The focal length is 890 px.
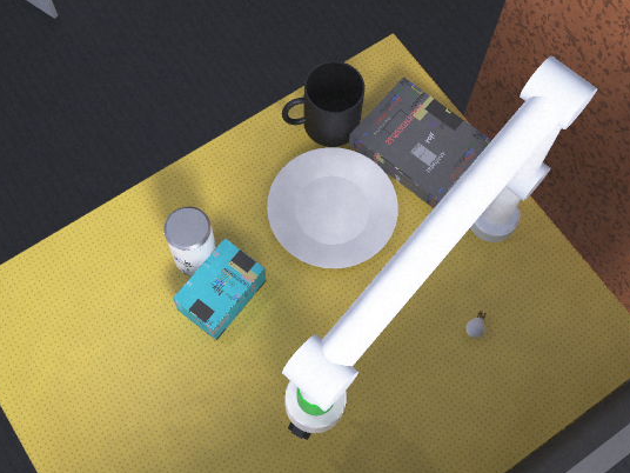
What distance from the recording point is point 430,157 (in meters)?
1.383

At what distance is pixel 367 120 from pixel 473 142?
0.556ft

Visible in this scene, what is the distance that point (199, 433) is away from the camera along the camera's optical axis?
1261 mm

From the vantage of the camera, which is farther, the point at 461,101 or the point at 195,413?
the point at 461,101

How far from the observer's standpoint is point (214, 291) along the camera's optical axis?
1270 millimetres

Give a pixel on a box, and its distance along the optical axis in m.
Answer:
(220, 288), 1.271 m

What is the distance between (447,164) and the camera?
137.9 centimetres

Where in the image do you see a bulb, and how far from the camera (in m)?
[476, 325], 1.297 m

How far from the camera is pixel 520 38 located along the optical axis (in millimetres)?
1744

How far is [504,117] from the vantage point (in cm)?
197.5

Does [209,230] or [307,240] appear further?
[307,240]

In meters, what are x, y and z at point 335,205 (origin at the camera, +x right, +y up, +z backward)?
(0.032, 0.049, -1.384)

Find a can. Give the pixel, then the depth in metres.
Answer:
(189, 238), 1.234 metres

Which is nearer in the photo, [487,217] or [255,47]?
[487,217]

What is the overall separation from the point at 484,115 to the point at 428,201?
2.425ft

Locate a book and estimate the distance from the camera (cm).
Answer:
(419, 141), 139.2 cm

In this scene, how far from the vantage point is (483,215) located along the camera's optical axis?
1346 millimetres

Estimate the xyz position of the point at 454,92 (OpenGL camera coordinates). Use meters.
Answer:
(0.393, 0.406, -2.499)

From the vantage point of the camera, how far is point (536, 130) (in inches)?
38.08

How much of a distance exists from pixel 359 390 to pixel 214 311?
0.778ft

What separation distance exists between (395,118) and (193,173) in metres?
0.332
